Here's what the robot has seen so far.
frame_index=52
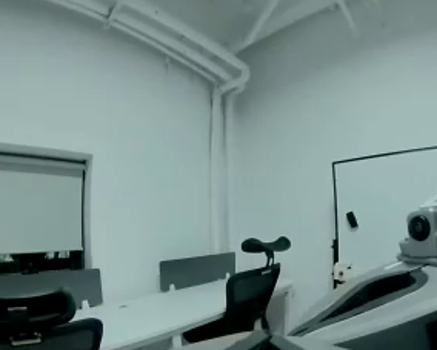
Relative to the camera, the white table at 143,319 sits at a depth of 1.14 m.
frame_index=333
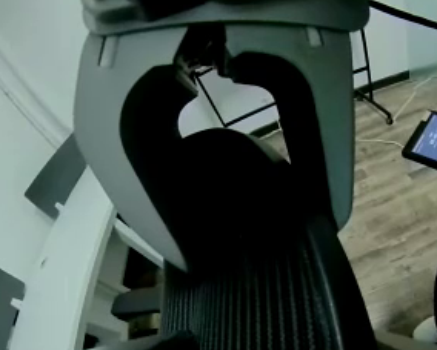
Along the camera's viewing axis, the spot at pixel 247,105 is 2.09 m out.
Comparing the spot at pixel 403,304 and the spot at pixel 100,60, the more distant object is the spot at pixel 403,304.
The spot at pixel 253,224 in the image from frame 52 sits 2.24 m from the camera.
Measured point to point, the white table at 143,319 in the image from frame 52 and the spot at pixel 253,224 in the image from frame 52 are 1.39 m apart.
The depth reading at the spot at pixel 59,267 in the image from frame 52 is 1.48 m.
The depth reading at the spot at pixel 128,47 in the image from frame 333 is 0.09 m.
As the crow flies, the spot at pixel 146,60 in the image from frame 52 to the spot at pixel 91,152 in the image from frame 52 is 1.03 m.
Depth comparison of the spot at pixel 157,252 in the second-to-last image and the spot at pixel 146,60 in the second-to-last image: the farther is the spot at pixel 146,60 in the second-to-last image.
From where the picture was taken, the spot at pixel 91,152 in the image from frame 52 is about 1.65 m away.
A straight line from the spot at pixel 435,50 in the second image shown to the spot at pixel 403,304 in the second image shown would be 2.24 m long.
